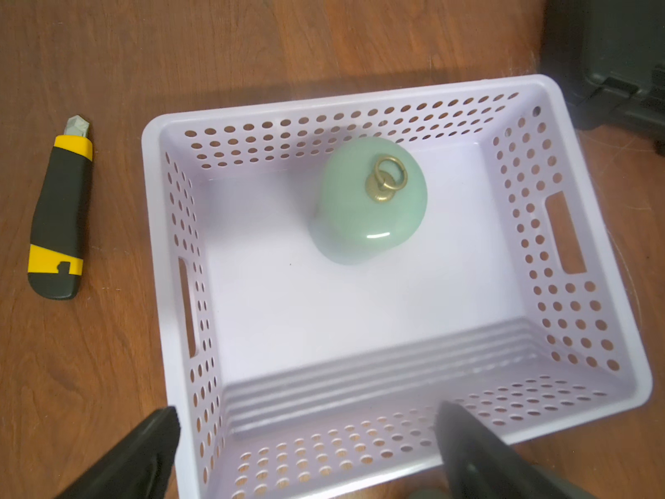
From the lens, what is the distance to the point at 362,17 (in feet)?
1.10

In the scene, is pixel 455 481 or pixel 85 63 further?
pixel 85 63

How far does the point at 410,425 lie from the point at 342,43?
0.37 meters

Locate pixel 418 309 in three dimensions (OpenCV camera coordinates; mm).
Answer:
(84, 56, 286)

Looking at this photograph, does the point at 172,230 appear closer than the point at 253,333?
Yes

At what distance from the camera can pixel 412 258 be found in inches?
11.55

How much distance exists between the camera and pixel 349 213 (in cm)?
19.7

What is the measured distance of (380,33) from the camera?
0.34 m

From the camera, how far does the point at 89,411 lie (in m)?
0.22

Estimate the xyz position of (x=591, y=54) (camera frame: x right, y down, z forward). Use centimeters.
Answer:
(25.3, -18.0, 30.0)

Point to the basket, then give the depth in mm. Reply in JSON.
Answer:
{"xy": [348, 102], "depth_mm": 222}

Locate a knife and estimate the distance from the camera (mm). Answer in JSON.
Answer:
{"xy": [59, 206], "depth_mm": 229}

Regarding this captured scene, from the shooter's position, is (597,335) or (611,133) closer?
(597,335)

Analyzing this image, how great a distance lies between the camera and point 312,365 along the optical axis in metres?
0.26

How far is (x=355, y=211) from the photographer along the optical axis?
0.646 feet

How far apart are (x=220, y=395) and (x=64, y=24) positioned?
0.39 m

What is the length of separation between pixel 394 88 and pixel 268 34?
6.02 inches

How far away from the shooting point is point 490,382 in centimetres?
27.6

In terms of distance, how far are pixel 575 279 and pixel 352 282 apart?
18.8 cm
